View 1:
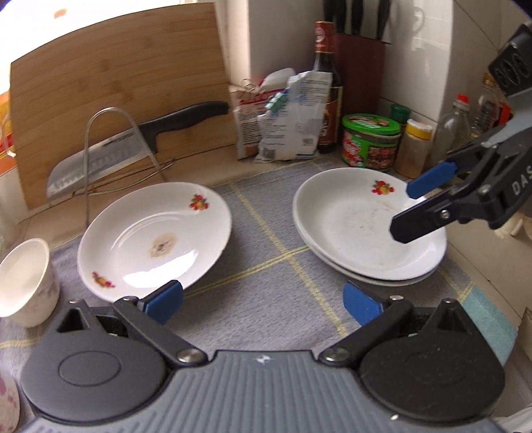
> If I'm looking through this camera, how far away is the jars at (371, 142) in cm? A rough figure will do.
Around 35cm.
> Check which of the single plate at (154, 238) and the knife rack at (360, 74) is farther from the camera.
The knife rack.
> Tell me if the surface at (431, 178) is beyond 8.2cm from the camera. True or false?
True.
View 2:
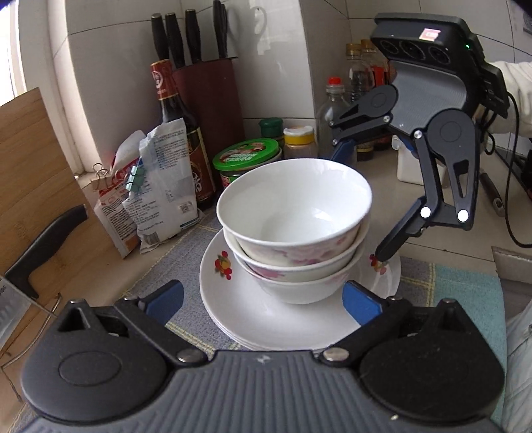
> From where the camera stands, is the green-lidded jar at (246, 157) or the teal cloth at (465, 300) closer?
The teal cloth.
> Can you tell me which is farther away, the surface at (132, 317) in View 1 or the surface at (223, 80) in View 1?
The surface at (223, 80) in View 1.
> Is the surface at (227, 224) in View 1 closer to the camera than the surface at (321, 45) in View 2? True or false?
True.
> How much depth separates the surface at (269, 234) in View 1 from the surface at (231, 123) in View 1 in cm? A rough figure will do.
Around 6cm.
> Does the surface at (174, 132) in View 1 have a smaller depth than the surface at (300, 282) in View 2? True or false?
False.
